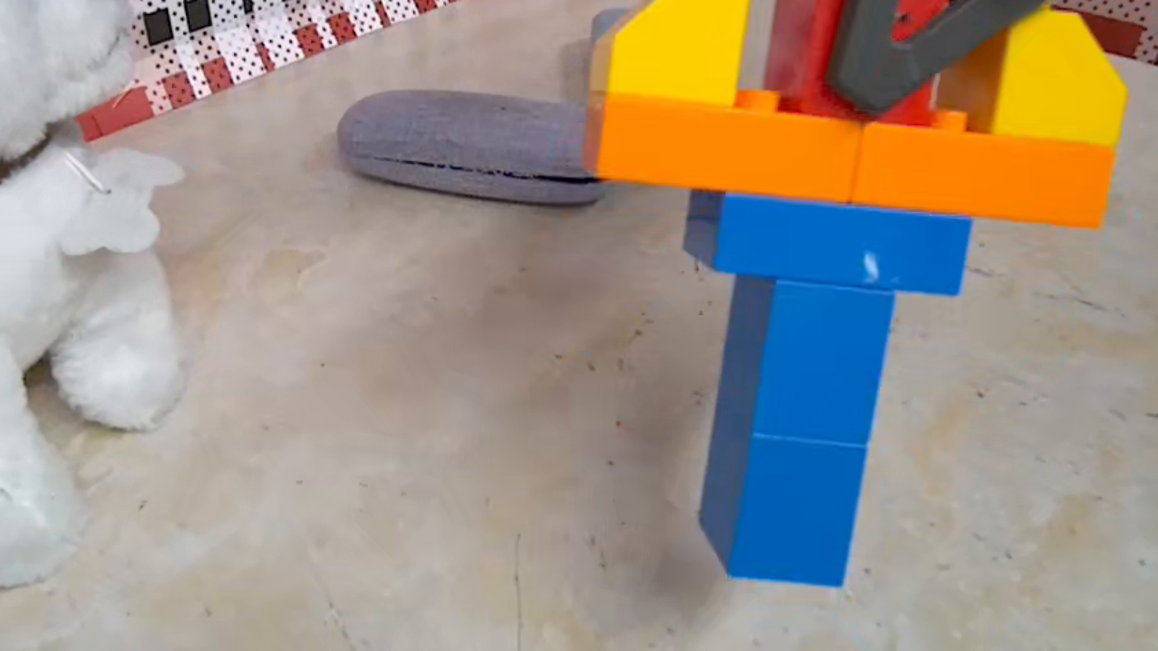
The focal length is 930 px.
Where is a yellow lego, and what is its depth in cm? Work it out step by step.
Location: (674, 50)
Opposite edges: (626, 19), (745, 32)
Apparent span = √((745 - 626)² + (32 - 19)²) = 120 px
Actual span ≈ 2.9 cm
Distance = focal length · actual span / apparent span = 930 · 2.9 / 120 = 22.5 cm
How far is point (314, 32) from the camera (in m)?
0.712
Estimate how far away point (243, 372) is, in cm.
40.2
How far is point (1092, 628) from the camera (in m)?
0.290
